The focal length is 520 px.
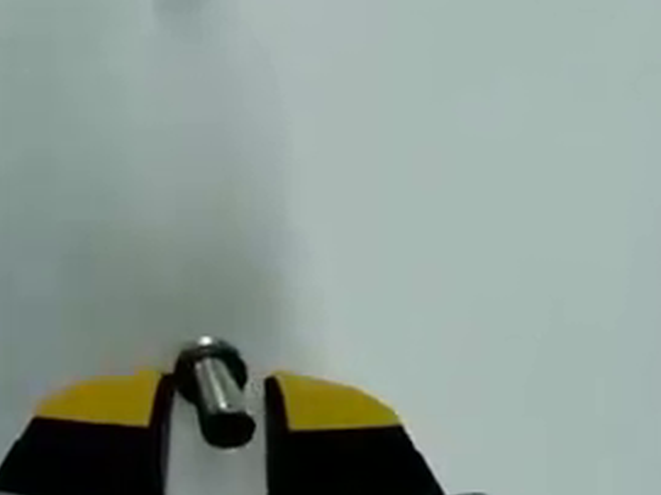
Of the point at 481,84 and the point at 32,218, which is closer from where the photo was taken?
the point at 32,218

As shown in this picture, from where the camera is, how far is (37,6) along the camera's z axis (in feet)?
0.429

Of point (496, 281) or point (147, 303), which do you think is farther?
point (496, 281)

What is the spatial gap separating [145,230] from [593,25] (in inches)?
8.07

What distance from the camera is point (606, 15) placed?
20.1 centimetres

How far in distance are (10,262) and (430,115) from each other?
139mm

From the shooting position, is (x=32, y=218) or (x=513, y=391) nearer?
(x=32, y=218)

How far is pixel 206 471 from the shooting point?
0.141 m

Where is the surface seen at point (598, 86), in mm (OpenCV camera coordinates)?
(119, -61, 194)

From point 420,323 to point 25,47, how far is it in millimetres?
151

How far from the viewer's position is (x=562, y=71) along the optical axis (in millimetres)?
188

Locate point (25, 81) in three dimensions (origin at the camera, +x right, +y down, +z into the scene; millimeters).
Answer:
(-90, -48, 129)

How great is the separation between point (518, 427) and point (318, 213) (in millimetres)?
109

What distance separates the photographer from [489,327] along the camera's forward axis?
0.170 metres

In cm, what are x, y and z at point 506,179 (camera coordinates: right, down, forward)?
(6.3, -2.1, 17.5)

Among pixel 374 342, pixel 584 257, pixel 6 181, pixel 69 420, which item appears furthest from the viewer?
pixel 584 257

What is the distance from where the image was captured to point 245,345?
14.6 cm

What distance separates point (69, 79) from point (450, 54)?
0.421 ft

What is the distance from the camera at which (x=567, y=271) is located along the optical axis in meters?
0.182

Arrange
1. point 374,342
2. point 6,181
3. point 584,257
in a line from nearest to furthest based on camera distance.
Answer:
point 6,181
point 374,342
point 584,257

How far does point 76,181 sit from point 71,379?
58 millimetres

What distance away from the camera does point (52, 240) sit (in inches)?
5.16

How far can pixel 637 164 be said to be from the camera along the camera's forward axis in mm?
199
